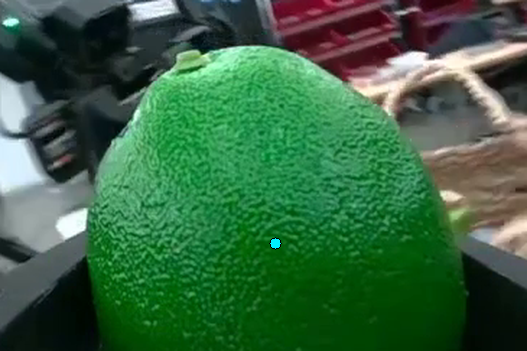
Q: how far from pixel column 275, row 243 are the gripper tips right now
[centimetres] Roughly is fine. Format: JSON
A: {"result_cm": 5}
